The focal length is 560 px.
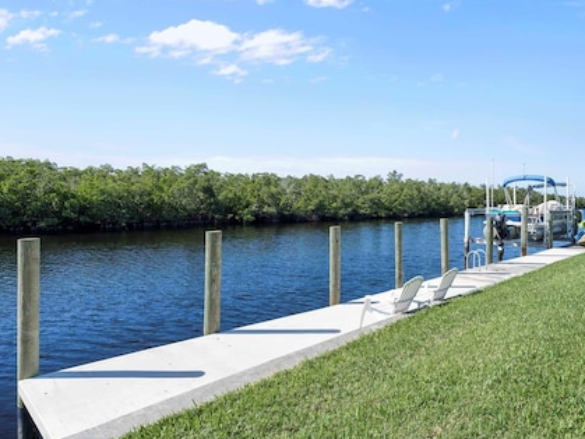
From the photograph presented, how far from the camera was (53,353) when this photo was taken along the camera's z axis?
1352 cm

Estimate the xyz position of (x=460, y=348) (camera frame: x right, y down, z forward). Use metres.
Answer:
(2.07, 1.59, 6.85)

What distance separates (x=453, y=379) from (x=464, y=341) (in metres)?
1.65

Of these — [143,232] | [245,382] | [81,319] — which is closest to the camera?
[245,382]

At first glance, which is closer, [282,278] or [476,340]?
[476,340]

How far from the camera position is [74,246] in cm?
4376

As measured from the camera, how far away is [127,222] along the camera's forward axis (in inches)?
2778

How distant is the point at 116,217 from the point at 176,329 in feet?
182

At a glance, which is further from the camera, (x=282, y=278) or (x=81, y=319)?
(x=282, y=278)

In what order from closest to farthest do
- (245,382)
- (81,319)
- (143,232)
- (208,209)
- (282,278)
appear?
(245,382)
(81,319)
(282,278)
(143,232)
(208,209)

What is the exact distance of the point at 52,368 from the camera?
12.3m

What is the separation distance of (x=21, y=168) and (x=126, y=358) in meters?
67.0

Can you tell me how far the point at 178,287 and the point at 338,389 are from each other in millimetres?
17680

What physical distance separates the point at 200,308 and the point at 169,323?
84.7 inches

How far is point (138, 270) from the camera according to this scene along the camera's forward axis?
2845cm

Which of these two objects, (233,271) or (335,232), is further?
(233,271)

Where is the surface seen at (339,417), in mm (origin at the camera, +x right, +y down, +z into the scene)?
(427, 1737, 5035)

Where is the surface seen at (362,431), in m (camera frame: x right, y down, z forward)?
(0.58, 1.74, 4.70)

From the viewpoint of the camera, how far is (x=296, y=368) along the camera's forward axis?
6.72 meters

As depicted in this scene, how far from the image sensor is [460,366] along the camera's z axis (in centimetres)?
606

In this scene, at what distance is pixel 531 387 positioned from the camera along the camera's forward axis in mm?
5215

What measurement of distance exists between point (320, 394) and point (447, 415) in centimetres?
137

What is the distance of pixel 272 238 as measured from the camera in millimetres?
53088
